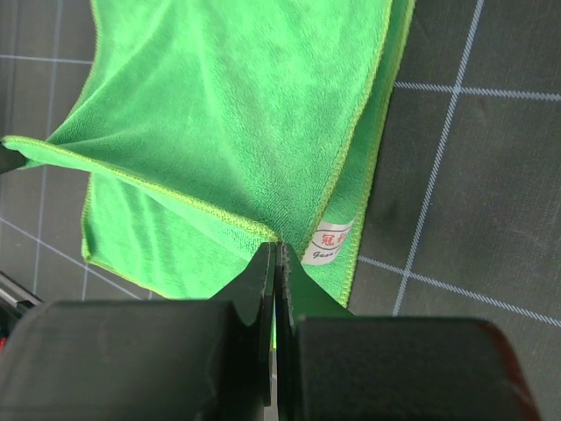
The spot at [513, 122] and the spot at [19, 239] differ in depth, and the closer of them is the spot at [513, 122].
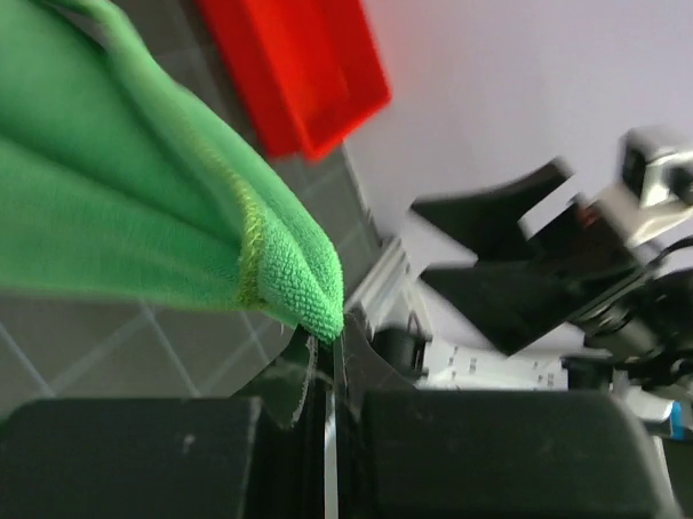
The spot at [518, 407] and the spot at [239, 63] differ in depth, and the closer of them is the spot at [518, 407].
